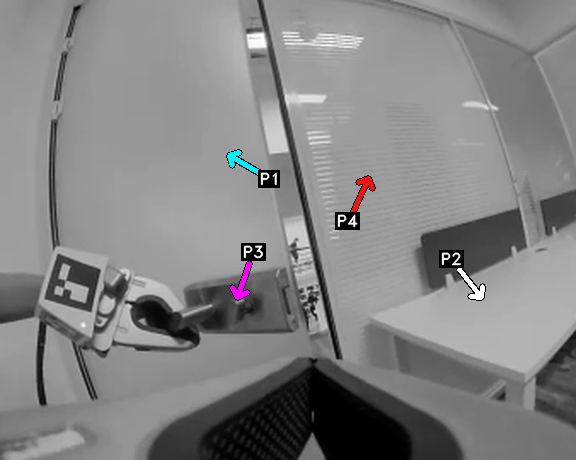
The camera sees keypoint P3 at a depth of 29.6 cm.
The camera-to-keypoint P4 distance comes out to 93.5 cm.
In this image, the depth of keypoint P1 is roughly 84.2 cm.
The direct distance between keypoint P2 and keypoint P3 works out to 81.8 cm.
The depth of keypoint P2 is 69.9 cm.
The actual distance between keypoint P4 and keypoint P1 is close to 51.9 cm.
